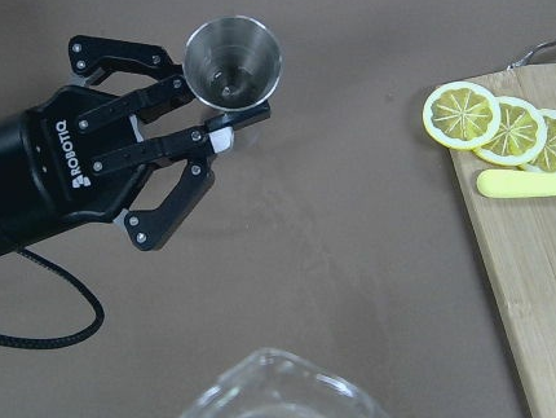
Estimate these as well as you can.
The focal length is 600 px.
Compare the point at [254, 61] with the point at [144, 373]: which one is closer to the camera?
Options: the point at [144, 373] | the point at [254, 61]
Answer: the point at [254, 61]
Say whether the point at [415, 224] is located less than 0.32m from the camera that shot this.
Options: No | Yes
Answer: No
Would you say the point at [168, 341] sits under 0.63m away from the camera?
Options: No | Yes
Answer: Yes
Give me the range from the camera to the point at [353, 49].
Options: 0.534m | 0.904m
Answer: 0.534m
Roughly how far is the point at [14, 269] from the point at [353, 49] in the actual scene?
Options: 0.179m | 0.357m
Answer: 0.357m
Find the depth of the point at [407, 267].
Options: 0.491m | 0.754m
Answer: 0.491m
